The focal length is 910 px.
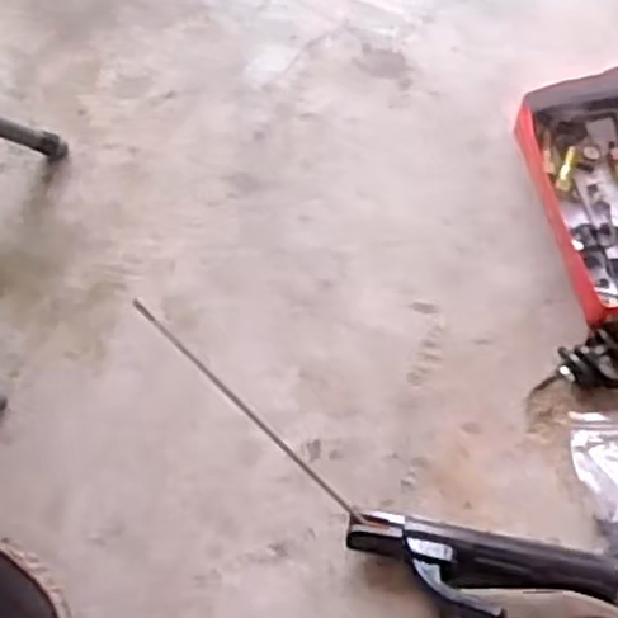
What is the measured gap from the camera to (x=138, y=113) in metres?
0.842

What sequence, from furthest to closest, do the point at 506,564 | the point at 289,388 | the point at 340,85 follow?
1. the point at 340,85
2. the point at 289,388
3. the point at 506,564

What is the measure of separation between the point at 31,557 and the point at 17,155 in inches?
13.67

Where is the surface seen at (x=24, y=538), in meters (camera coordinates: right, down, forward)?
(-0.210, 0.166, 0.724)

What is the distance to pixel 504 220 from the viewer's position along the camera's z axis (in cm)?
78.1

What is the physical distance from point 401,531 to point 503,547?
74mm

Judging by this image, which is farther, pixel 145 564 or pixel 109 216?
pixel 109 216

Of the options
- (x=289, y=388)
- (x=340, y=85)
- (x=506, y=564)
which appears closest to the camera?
(x=506, y=564)

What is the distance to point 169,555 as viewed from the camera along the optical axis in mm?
716

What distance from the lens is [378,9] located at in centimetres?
85.4

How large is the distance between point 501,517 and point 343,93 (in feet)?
1.296

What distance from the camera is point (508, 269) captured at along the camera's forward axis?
2.522ft

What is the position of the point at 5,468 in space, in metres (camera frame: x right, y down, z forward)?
(-0.236, 0.120, 0.753)

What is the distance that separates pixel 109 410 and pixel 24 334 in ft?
0.354

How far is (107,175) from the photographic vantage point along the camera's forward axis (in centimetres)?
81.9

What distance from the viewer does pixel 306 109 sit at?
831 mm

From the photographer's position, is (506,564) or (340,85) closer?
(506,564)

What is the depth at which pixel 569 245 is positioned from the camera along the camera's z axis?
0.716 metres

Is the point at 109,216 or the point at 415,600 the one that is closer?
the point at 415,600

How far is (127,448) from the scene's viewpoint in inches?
29.27

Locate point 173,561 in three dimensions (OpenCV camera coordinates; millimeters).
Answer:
(-99, 183, 716)

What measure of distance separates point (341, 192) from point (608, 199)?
231 mm

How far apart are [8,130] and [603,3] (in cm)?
55.9
